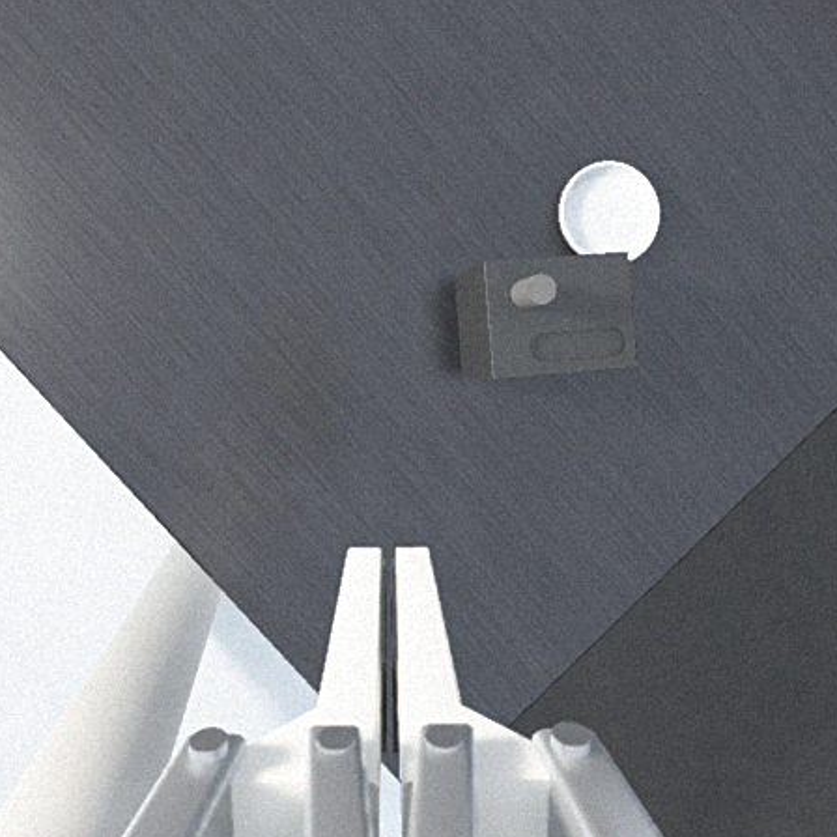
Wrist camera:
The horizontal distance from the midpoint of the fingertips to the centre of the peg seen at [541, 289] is 121 mm.
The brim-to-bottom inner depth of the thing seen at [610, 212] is 9 mm.
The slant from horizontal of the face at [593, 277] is 0°.
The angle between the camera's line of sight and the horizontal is 80°.
